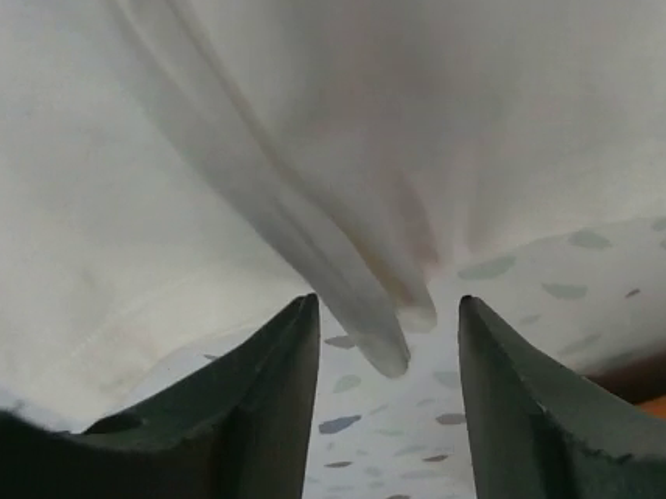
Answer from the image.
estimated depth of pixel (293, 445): 10.7 cm
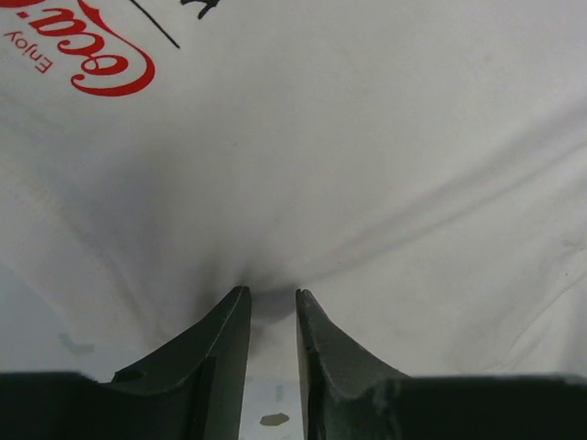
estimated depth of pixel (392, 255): 16.0 cm
